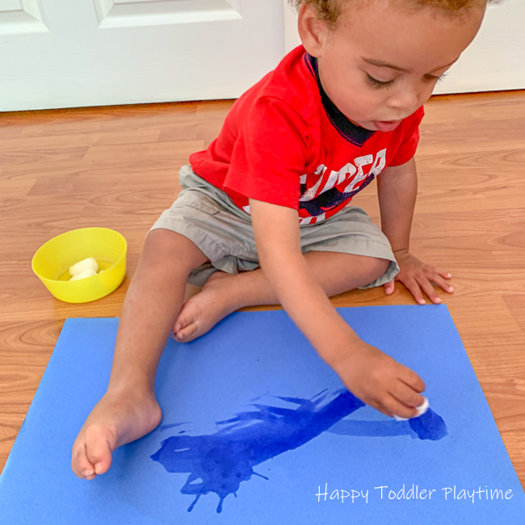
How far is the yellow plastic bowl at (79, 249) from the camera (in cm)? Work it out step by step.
Edges: (31, 263), (126, 263)
Physical span ≈ 15.1 cm
Span in the image = 126 - 31 = 95 px
Focal length ≈ 480 px
Depth = focal length × physical span / span in the image = 480 × 15.1 / 95 = 76.3 cm
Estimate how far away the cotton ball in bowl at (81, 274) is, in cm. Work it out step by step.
Edges: (69, 279), (97, 271)
Physical span ≈ 4.5 cm
Span in the image = √((97 - 69)² + (279 - 271)²) = 29 px
Depth = focal length × physical span / span in the image = 480 × 4.5 / 29 = 74.5 cm
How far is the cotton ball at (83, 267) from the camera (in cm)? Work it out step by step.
Edges: (68, 269), (98, 265)
Physical span ≈ 4.7 cm
Span in the image = √((98 - 68)² + (269 - 265)²) = 30 px
Depth = focal length × physical span / span in the image = 480 × 4.7 / 30 = 75.2 cm
